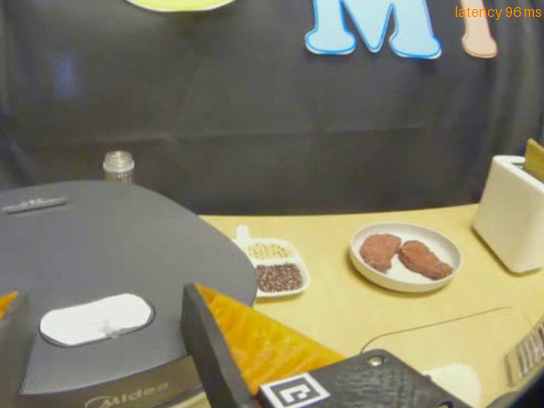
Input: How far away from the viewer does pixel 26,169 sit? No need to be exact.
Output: ~62 cm
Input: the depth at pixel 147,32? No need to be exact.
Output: ~57 cm
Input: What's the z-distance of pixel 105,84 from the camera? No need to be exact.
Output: ~59 cm
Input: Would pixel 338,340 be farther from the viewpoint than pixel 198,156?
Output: no
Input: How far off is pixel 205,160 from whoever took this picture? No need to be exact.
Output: ~70 cm
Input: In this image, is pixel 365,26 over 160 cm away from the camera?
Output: no
